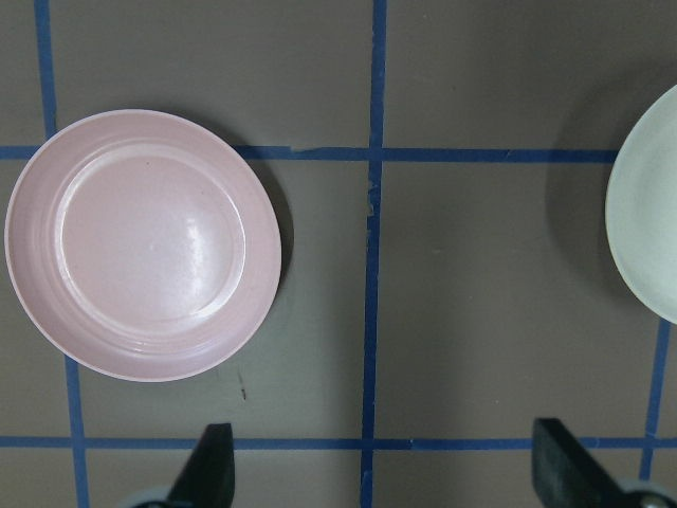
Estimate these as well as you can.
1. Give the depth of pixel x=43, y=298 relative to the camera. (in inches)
14.3 inches
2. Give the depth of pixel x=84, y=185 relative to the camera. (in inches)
14.0 inches
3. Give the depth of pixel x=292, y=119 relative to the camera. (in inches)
13.8 inches
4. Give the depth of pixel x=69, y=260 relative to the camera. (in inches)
14.4 inches
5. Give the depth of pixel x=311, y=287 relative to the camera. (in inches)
14.7 inches
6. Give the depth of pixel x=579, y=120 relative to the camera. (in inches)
14.0 inches
